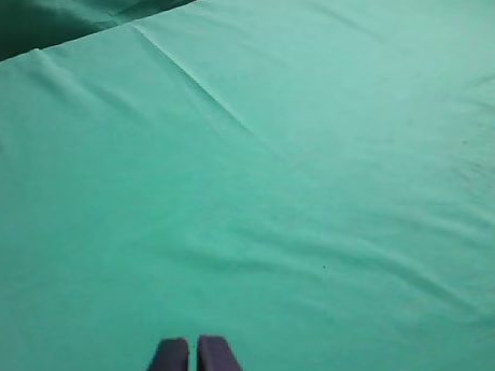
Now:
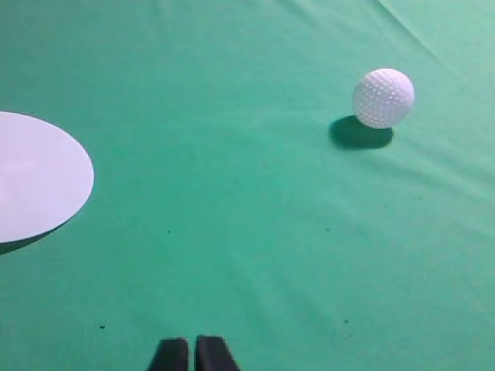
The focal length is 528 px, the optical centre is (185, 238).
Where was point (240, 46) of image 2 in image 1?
[85, 167]
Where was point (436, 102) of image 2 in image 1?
[257, 181]
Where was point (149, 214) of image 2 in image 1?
out of view
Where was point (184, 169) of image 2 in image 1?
[65, 324]
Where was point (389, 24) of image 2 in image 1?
[206, 102]
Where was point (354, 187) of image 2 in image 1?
[208, 294]
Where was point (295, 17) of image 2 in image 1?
[126, 118]
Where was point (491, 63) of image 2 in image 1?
[294, 123]
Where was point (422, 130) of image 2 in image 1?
[251, 215]
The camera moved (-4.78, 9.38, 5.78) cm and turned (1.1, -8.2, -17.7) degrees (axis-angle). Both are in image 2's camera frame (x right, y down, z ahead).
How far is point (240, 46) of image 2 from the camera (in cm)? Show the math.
Match in image 1: (85, 167)
Lens distortion: small
Corrected for the turn = (85, 167) rotated by (-1.1, 8.2, 17.7) degrees = (185, 163)
Shift in y = 163 - 46 = 117 px
Pixels from centre = 163 - 238 = -75 px
Depth = (focal length · move down - pixels from centre · move ahead) / shift = (528 · 9.38 - (-75) · 5.78) / 117 = (4952.64 - (-433.5)) / 117 = 5386.14 / 117 = 46.0 cm
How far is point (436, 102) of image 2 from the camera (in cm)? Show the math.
Match in image 1: (257, 181)
Lens distortion: small
Corrected for the turn = (257, 181) rotated by (-1.1, 8.2, 17.7) degrees = (348, 227)
Shift in y = 227 - 102 = 125 px
Pixels from centre = 227 - 238 = -11 px
Depth = (focal length · move down - pixels from centre · move ahead) / shift = (528 · 9.38 - (-11) · 5.78) / 125 = (4952.64 - (-63.58)) / 125 = 5016.22 / 125 = 40.1 cm
